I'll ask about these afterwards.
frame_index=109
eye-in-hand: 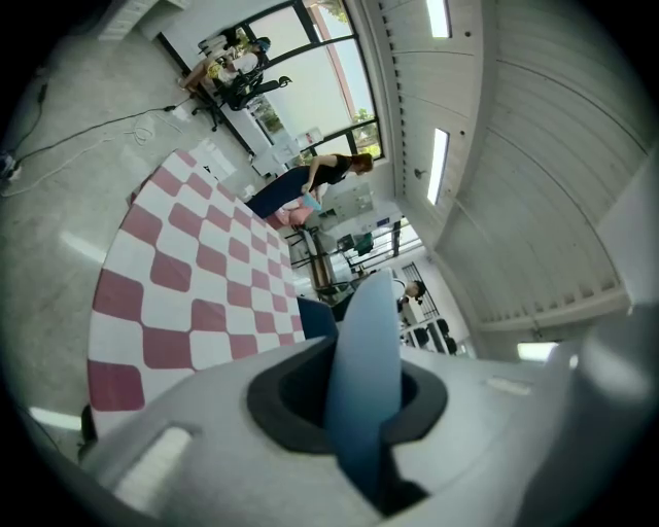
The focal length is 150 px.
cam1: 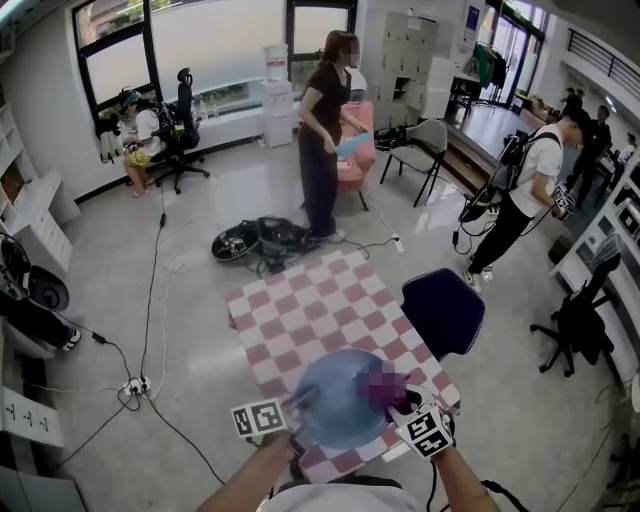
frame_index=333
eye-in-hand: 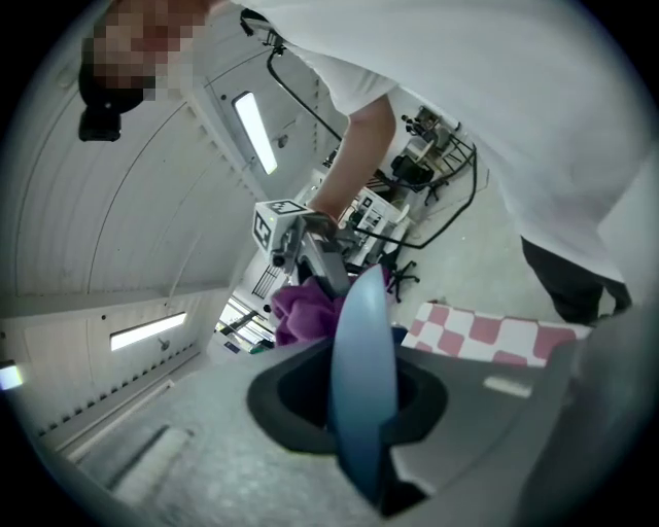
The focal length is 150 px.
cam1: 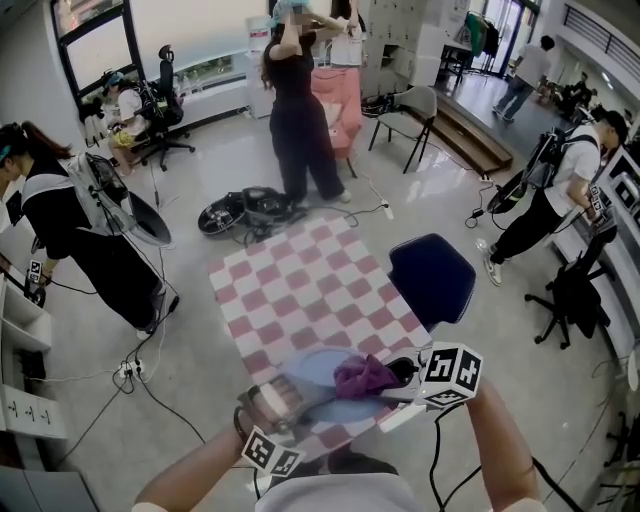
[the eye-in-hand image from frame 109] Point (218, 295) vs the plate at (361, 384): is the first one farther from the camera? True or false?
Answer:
true
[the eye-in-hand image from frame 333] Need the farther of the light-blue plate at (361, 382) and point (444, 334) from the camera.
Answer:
point (444, 334)
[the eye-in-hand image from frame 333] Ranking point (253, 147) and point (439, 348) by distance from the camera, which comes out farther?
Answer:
point (253, 147)
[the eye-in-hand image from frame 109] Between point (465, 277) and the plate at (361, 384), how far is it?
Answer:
about 3.79 meters
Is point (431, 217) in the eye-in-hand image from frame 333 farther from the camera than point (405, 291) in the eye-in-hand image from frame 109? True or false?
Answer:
true
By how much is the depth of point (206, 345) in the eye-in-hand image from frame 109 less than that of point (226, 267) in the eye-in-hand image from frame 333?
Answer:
2.77 meters
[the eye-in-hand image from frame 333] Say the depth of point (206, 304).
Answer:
about 2.94 meters
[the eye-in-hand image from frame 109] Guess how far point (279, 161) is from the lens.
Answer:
about 2.42 meters
